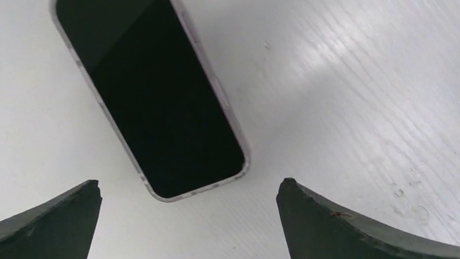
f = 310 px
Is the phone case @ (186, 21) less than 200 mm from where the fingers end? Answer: Yes.
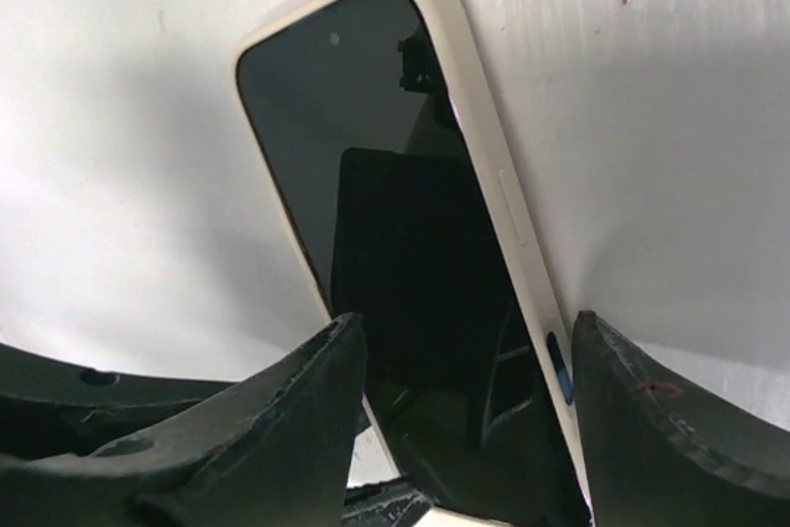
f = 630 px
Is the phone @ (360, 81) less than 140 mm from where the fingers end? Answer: Yes.
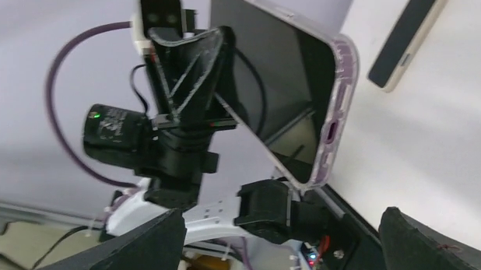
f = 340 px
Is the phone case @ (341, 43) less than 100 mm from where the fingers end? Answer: Yes.
